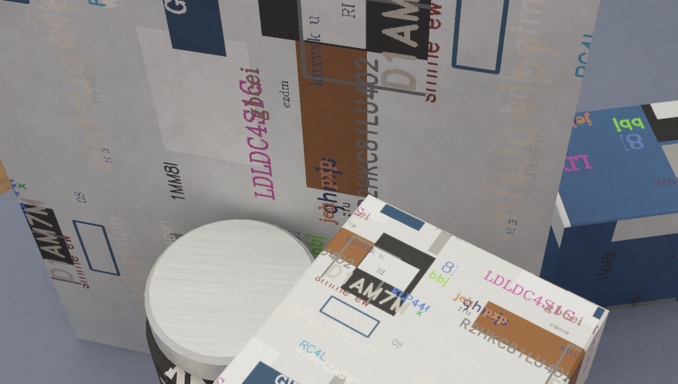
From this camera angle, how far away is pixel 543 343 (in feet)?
0.781

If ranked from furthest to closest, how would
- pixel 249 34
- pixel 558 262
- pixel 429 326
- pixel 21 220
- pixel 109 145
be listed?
pixel 21 220, pixel 558 262, pixel 109 145, pixel 249 34, pixel 429 326

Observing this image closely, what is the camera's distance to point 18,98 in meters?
0.353

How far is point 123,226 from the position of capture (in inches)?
15.68

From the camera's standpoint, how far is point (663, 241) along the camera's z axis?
1.465 feet

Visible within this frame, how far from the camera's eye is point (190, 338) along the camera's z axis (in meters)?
0.333

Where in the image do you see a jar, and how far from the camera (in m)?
[217,294], 0.344 m

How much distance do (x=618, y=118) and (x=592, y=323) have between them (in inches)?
9.68

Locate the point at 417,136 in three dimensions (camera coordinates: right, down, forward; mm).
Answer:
(25, -18, 317)

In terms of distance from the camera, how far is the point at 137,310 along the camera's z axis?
0.447 m

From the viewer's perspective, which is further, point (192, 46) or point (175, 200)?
point (175, 200)

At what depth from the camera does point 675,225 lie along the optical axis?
1.438 ft

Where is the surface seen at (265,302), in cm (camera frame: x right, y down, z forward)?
(-2.5, 3.7, 34.2)

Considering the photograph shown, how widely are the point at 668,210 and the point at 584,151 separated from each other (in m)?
0.046

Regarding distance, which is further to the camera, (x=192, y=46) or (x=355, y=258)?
(x=192, y=46)

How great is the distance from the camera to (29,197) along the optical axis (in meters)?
0.399

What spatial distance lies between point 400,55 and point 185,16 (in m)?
0.067

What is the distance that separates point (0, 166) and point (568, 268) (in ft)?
4.098
